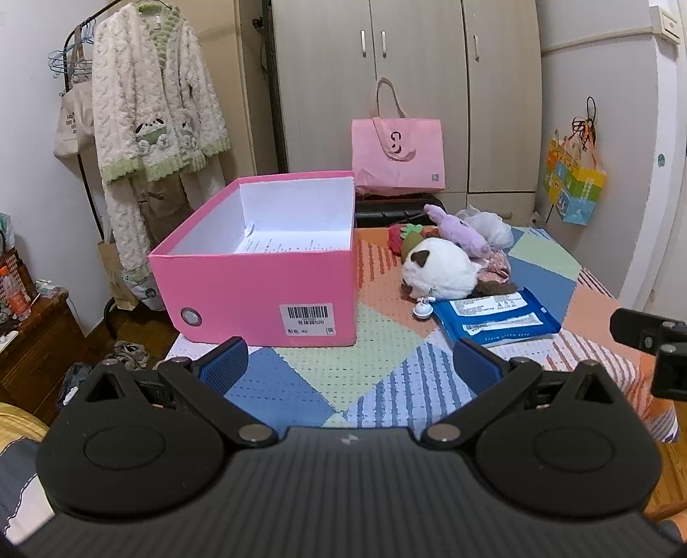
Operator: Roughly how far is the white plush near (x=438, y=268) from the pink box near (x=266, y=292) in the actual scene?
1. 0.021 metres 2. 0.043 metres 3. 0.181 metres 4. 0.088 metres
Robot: 3
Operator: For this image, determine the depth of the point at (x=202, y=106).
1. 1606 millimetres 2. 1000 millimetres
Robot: 2
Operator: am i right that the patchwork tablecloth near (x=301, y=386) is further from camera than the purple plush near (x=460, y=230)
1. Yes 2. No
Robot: 2
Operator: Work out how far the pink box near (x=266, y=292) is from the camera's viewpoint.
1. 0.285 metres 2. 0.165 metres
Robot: 1
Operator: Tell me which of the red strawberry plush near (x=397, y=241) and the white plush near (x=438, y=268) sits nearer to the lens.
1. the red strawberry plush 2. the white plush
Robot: 2
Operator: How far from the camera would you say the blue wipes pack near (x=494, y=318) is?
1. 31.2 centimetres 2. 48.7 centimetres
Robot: 1
